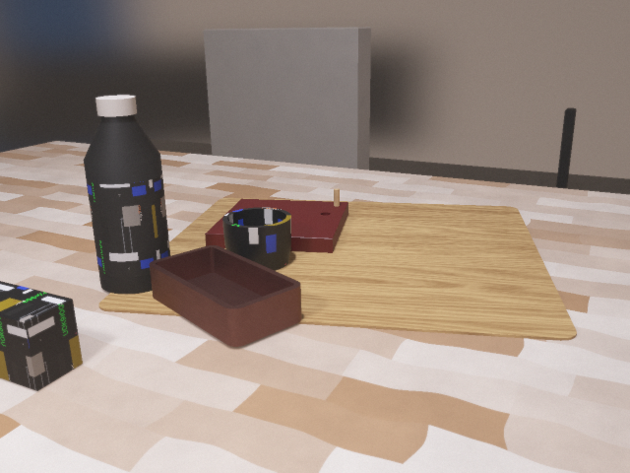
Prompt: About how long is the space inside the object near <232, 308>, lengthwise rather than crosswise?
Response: Approx. 11 cm.

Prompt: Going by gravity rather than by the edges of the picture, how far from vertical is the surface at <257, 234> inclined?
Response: Approx. 0°.

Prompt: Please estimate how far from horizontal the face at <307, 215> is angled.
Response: Approx. 0°.

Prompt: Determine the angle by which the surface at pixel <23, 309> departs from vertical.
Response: Approx. 90°.

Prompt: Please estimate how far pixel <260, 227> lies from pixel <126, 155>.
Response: Approx. 13 cm.

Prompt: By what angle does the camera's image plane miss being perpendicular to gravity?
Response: Approx. 71°.

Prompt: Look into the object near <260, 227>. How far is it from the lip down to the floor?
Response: Approx. 4 cm.

